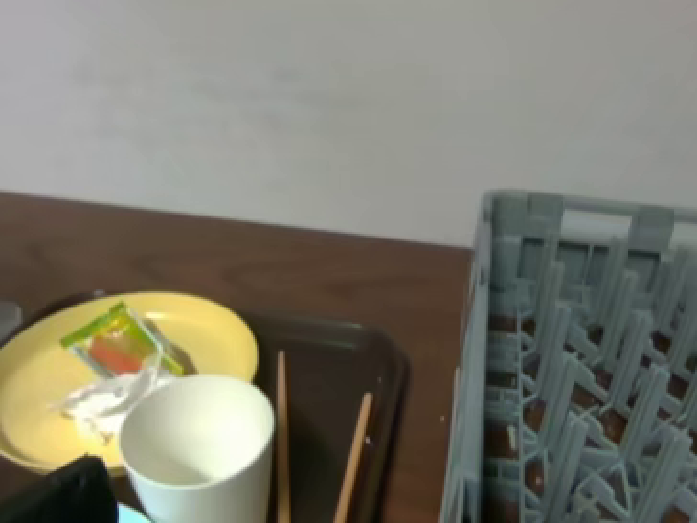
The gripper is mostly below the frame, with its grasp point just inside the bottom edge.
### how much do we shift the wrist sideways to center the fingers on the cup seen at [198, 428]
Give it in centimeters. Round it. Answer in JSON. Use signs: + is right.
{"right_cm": -12}

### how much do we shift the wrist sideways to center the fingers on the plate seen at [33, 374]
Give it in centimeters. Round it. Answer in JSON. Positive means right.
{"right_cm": -27}

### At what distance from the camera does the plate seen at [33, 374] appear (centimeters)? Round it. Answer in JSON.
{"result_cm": 45}

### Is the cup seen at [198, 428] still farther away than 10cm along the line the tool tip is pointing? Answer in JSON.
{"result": true}

